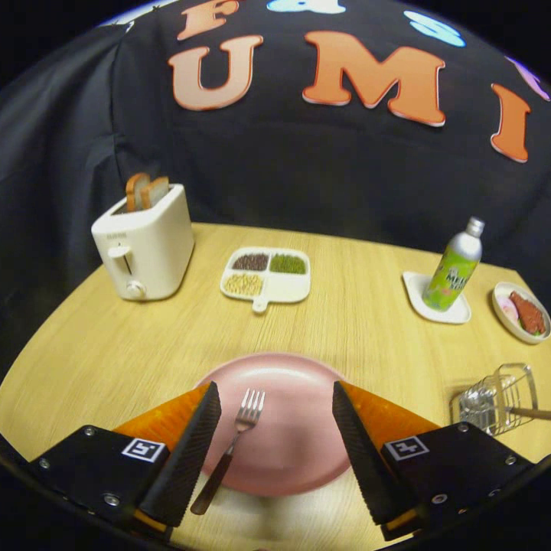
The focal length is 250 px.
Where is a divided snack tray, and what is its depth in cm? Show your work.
Location: (286, 288)
Edges: (221, 277), (310, 282)
Apparent span = √((310 - 221)² + (282 - 277)²) = 89 px
Real span ≈ 16.4 cm
Distance from the camera = focal length · real span / apparent span = 250 · 16.4 / 89 = 46.1 cm
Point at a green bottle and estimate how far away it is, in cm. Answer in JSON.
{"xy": [463, 253], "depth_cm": 31.1}
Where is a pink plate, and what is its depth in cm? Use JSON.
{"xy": [289, 452], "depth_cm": 21.6}
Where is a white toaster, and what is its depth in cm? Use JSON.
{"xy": [143, 238], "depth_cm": 32.0}
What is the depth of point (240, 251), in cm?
54.7
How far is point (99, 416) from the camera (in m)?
0.225
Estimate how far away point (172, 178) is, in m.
0.719
